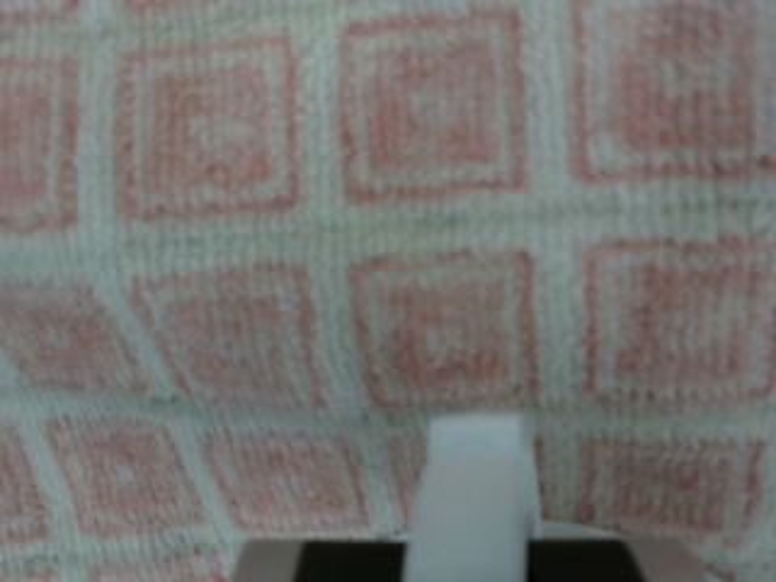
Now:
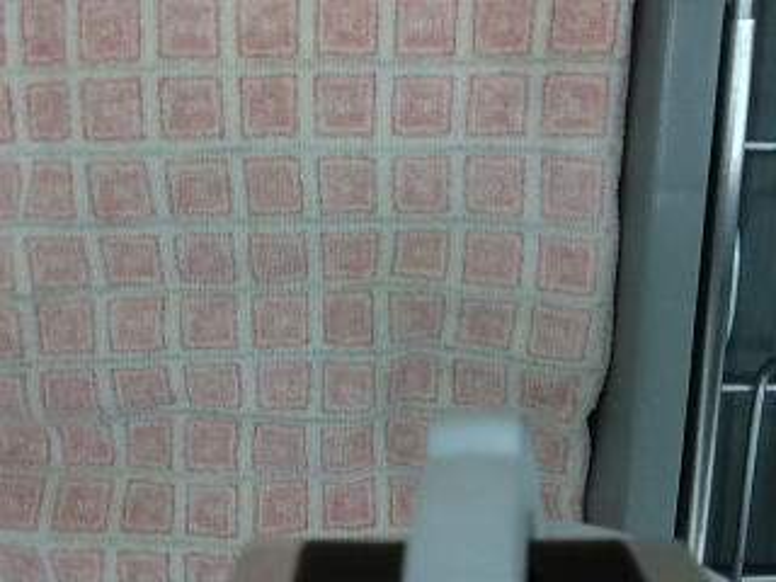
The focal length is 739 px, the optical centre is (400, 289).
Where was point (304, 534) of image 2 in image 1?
out of view
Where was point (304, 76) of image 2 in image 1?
out of view
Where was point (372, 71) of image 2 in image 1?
out of view
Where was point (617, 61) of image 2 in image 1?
out of view
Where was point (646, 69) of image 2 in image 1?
out of view
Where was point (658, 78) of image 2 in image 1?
out of view
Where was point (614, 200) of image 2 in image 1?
out of view
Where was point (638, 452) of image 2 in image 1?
out of view
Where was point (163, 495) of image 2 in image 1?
[471, 63]
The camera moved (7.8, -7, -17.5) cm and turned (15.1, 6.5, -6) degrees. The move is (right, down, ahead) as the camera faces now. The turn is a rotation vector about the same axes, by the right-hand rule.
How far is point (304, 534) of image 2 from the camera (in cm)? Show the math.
In image 1: out of view, so can't triangulate
Estimated depth ≈ 24.6 cm
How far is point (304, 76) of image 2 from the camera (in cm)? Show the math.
In image 1: out of view, so can't triangulate
Estimated depth ≈ 21.2 cm
